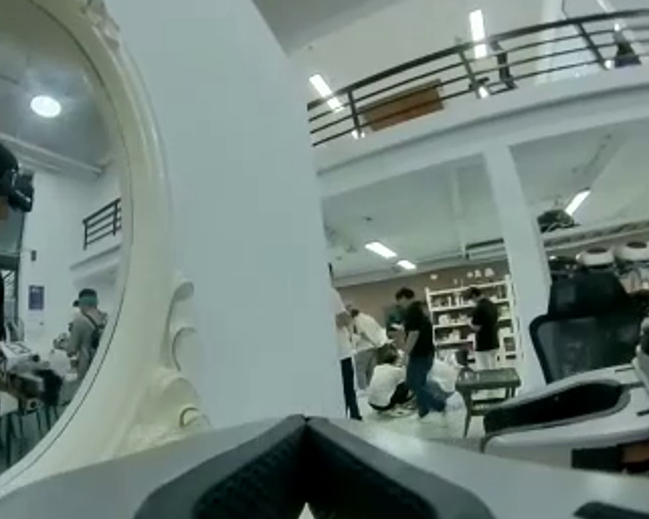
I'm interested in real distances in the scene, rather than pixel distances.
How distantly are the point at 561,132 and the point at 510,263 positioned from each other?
1212 millimetres

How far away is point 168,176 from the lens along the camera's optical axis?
38.9 cm

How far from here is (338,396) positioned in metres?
0.830

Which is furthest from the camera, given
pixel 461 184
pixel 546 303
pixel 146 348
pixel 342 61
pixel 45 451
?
pixel 342 61

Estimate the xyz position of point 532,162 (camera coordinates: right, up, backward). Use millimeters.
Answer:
(2123, 999, -2774)

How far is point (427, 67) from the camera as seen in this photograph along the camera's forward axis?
298.0 centimetres

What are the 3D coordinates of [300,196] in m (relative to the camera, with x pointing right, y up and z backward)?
(-0.066, 0.176, -0.841)

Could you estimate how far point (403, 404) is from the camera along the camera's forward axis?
3680 mm

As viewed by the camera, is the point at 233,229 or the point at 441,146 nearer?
the point at 233,229

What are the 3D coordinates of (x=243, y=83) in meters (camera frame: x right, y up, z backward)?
(-0.185, 0.422, -0.657)

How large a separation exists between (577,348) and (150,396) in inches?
59.97

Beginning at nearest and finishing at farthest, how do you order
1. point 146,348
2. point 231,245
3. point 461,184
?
point 146,348, point 231,245, point 461,184

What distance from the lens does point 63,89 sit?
28.3 cm

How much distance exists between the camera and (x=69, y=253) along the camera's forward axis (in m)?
0.280

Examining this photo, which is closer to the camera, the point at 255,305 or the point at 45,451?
the point at 45,451

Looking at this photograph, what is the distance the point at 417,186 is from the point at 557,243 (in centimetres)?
142.9

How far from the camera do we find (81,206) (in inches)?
11.91

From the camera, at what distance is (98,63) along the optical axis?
0.307 m

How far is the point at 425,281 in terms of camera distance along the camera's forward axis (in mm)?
5106

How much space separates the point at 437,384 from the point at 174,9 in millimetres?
4107

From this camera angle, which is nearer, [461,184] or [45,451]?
[45,451]

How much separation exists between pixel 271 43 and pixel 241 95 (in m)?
0.434

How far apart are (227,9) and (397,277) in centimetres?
485.5
